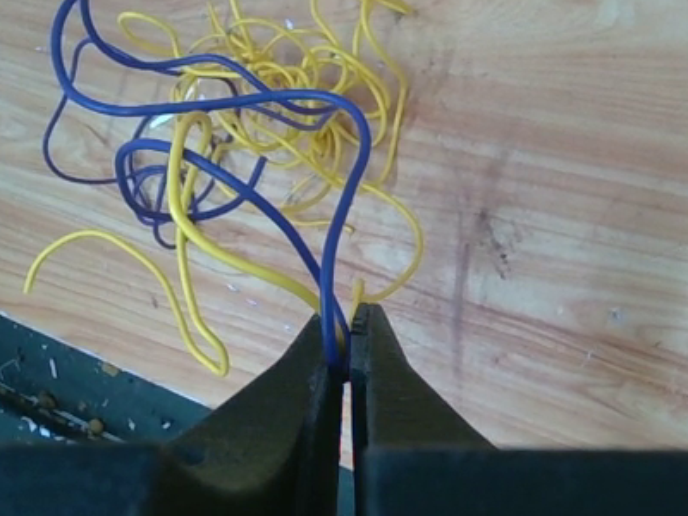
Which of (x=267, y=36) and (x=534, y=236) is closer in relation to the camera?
(x=534, y=236)

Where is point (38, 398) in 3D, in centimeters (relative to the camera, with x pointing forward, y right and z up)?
(34.4, -13.8, -6.3)

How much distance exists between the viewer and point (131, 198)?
11.86 inches

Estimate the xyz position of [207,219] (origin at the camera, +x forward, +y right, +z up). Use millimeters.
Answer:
(283, -51, 15)

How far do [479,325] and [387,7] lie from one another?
4.46 inches

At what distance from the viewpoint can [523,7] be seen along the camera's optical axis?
0.232m

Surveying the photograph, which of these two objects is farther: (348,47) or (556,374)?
(348,47)

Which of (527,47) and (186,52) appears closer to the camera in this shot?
(527,47)

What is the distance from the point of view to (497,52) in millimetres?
236

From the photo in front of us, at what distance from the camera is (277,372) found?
0.106 m

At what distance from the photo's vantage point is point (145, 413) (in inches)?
12.65

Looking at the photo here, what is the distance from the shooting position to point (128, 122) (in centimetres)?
30.4

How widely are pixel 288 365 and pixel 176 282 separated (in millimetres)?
193

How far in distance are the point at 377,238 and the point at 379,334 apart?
134mm

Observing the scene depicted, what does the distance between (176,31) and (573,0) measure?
155mm

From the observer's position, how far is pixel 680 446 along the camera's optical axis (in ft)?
0.696

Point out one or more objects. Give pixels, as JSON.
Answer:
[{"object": "tangled wire", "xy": [336, 224]}]

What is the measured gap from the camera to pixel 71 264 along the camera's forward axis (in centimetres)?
31.8
